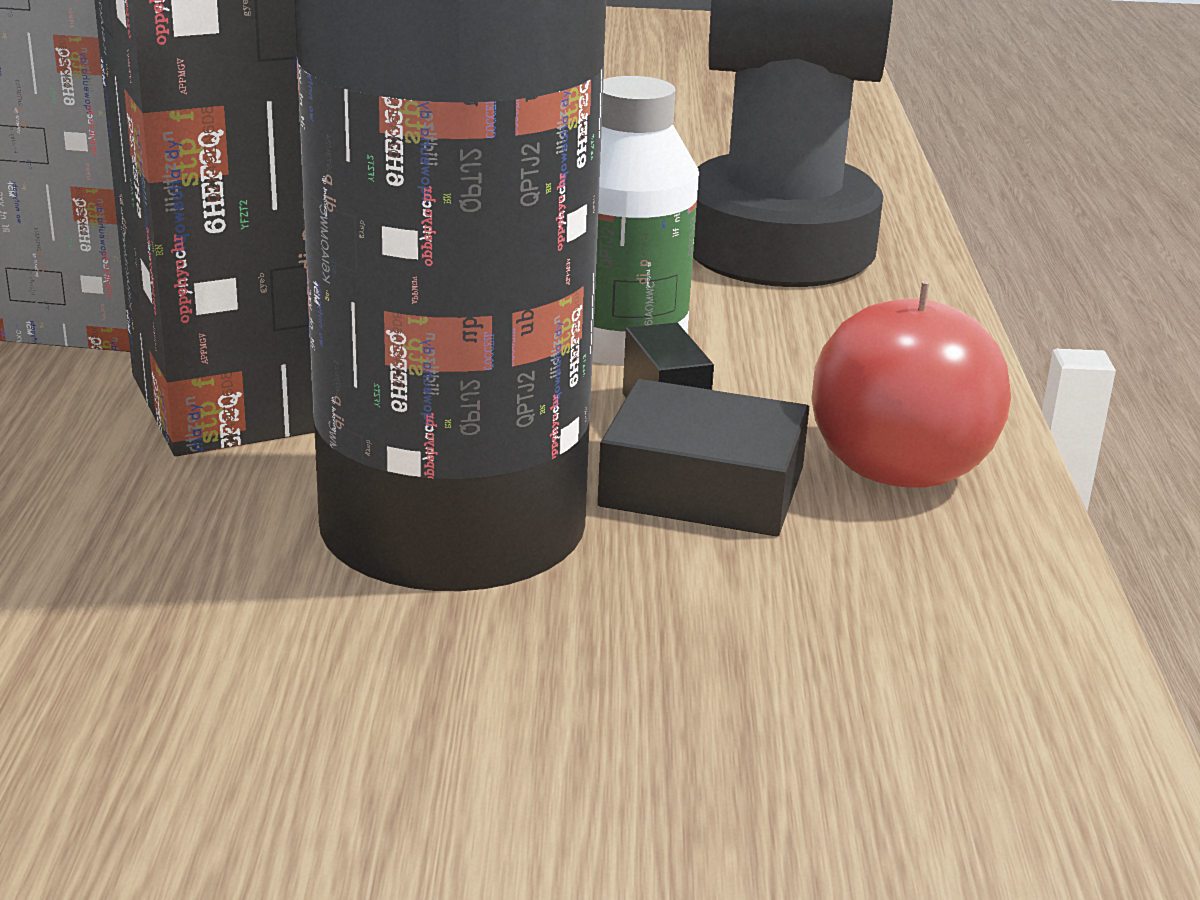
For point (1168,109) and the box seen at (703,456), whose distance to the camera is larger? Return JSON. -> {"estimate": "point (1168,109)"}
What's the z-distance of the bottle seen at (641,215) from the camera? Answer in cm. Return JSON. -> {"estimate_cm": 64.6}
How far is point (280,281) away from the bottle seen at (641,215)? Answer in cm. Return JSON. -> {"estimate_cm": 14.3}
